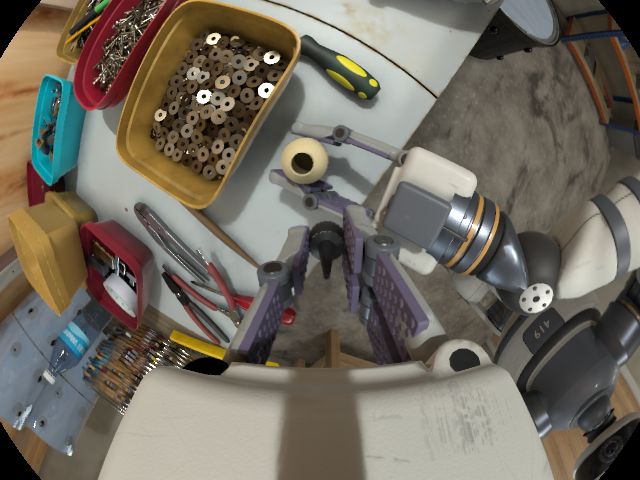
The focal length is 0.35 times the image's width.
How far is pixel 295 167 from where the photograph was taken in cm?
22.5

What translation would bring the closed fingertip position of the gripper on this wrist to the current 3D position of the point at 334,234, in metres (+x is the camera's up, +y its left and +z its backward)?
(0.010, -0.005, -0.002)

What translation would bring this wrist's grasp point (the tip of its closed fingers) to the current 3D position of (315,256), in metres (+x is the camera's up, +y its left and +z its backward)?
(-0.004, 0.007, -0.009)

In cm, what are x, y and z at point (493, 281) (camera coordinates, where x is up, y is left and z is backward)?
(-2.9, -12.0, -11.9)

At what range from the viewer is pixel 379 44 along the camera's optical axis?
0.18 metres

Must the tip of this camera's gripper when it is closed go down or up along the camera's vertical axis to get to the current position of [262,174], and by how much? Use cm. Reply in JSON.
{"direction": "up", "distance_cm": 8.7}

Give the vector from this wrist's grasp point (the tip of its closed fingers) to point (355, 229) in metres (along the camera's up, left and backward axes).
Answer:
(0.011, -0.013, 0.028)

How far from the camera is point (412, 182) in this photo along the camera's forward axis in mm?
137

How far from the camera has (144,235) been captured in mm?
299

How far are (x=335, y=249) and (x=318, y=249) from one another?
0.01 metres

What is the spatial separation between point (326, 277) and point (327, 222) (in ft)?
0.14

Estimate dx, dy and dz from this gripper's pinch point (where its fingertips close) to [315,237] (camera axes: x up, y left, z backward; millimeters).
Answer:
(8, 6, -3)

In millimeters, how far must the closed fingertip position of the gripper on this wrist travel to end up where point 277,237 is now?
176

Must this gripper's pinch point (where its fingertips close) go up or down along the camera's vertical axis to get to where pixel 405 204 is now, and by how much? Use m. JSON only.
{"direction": "up", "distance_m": 0.027}

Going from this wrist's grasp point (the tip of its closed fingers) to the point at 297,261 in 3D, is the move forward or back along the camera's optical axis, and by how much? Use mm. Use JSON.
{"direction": "back", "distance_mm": 27}

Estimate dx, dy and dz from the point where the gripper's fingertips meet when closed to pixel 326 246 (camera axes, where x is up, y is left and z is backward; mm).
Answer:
(3, 0, 3)

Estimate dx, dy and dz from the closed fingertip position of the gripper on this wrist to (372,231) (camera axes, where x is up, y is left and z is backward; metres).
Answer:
(0.010, -0.020, 0.030)

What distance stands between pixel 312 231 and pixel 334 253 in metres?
0.02

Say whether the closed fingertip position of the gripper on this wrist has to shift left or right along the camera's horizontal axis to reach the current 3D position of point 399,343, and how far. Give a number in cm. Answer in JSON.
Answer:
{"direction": "right", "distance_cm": 2.1}

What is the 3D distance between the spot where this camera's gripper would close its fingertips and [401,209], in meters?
0.05
